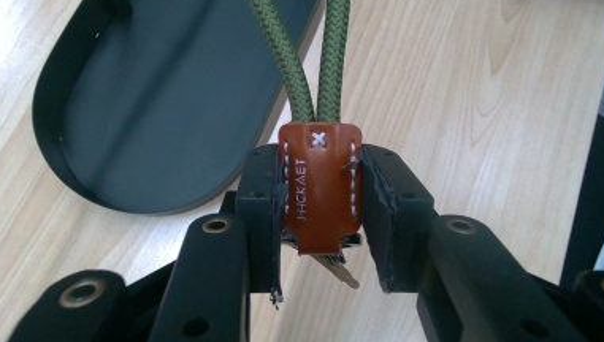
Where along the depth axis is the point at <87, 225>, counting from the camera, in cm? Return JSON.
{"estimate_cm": 24.7}
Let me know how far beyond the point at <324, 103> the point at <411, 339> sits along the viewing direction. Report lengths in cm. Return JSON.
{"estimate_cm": 15.4}
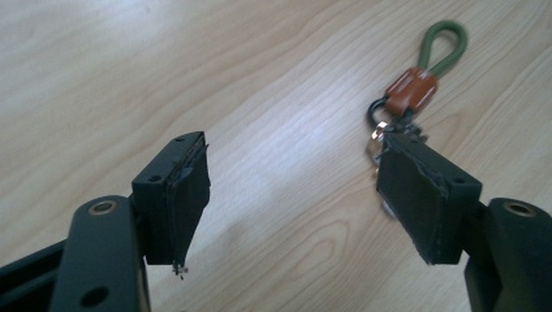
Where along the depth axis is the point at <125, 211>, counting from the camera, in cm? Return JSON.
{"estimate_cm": 7.0}
